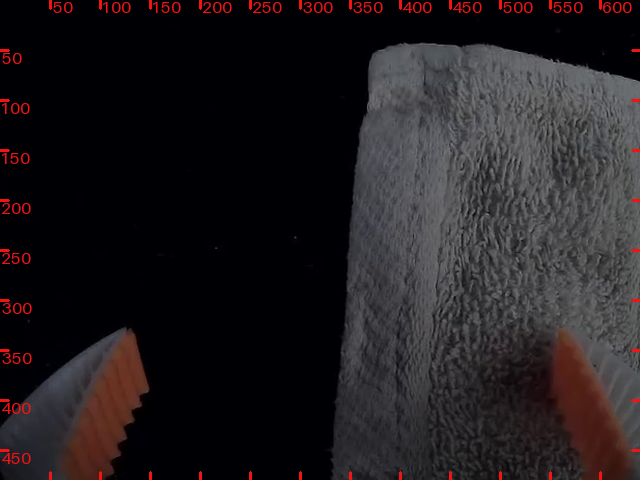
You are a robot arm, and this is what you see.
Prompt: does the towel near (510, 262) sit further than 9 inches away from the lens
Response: No.

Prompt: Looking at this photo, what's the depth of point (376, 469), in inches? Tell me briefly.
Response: Its depth is about 4.3 inches.

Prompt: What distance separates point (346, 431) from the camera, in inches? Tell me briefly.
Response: Point (346, 431) sits about 4.4 inches away.

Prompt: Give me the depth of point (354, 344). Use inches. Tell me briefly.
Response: Approximately 4.5 inches.

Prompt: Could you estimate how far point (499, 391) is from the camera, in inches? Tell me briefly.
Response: Its depth is about 4.4 inches.

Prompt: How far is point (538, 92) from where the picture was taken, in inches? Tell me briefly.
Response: About 4.8 inches from the camera.

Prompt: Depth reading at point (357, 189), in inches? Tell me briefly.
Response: I'd estimate 4.7 inches.

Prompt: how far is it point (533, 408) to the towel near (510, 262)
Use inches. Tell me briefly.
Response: Approximately 1.3 inches.

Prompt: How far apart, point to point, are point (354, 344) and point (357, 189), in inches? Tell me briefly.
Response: Straight line: 1.3 inches.

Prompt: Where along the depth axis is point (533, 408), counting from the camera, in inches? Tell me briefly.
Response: 4.3 inches or so.

